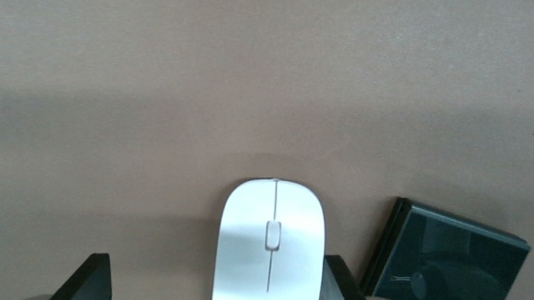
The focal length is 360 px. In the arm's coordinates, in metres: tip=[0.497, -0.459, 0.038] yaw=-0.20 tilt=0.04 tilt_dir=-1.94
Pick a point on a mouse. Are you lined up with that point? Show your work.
Mouse: at (269, 280)
Going straight down, the gripper lands at: (219, 252)
Gap right in the image ≈ 0.026 m
Gap up in the image ≈ -0.015 m
Image right, in the arm's axes = (cos(yaw), sin(yaw)) = (cos(-0.20), sin(-0.20)) = (0.980, -0.199)
Image up, in the arm's axes = (-sin(yaw), cos(yaw)) = (0.199, 0.980)
Move = gap right * image right + gap up * image up = 0.026 * (0.980, -0.199) + (-0.015) * (0.199, 0.980) = (0.022, -0.020) m
Goal = tip + move = (0.497, -0.459) + (0.022, -0.020) = (0.519, -0.479) m
Length of the move = sqrt(0.022^2 + (-0.020)^2) = 0.030 m
Lined up (within 0.02 m)? 0.030 >= 0.02, so no
